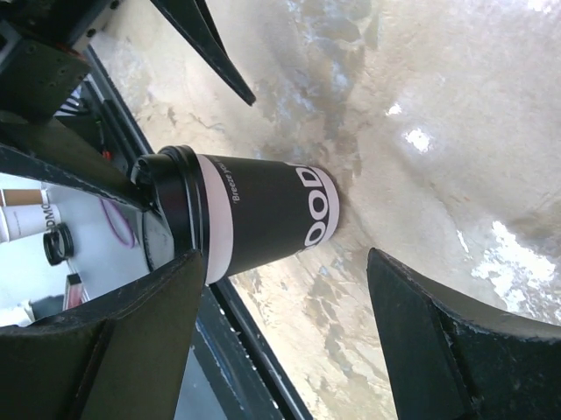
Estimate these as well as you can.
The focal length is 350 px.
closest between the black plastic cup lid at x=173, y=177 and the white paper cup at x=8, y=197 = The black plastic cup lid.
